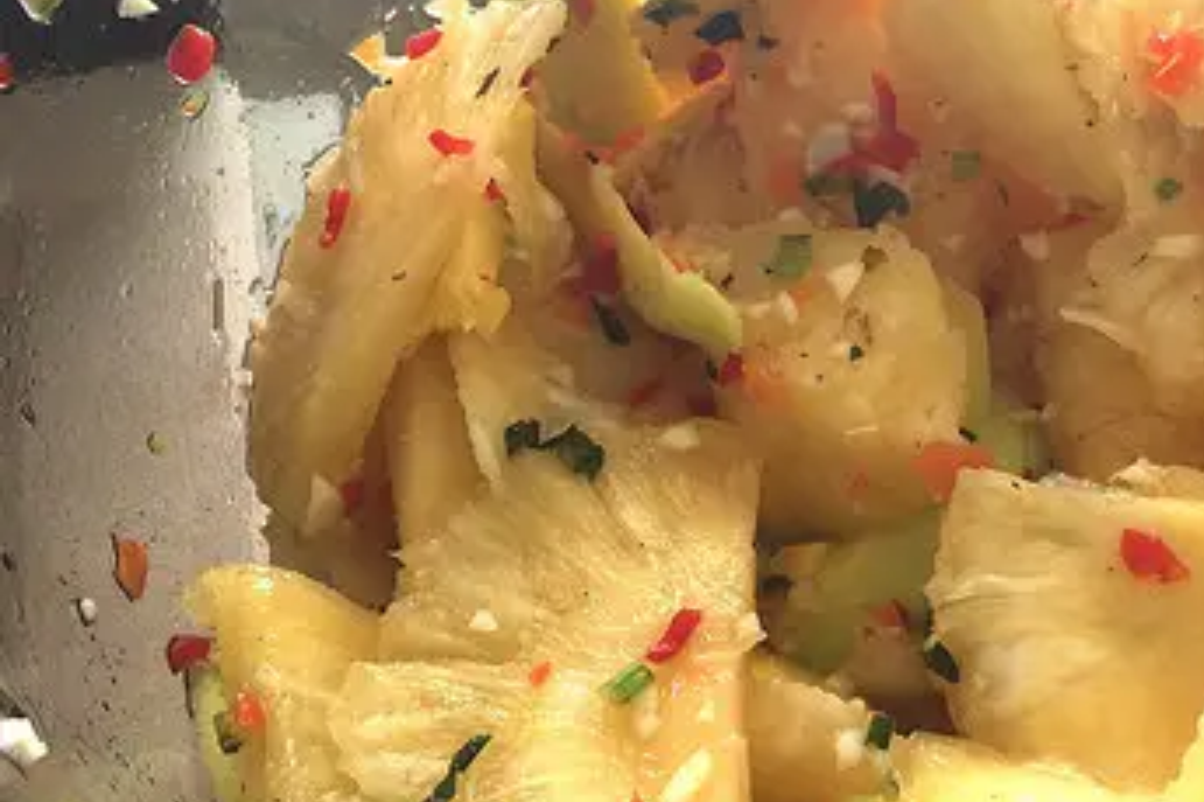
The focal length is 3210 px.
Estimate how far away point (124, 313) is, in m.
0.31
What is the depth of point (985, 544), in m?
0.27
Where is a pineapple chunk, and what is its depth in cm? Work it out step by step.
Pixel: (397, 246)
Edges: (264, 499), (537, 1)
Size in pixels = √((537 - 264)² + (499 - 1)²) = 568 px
True size ≈ 5.1 cm
Depth = focal length · true size / size in pixels = 3210 · 5.1 / 568 = 28.8 cm
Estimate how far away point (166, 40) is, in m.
0.32
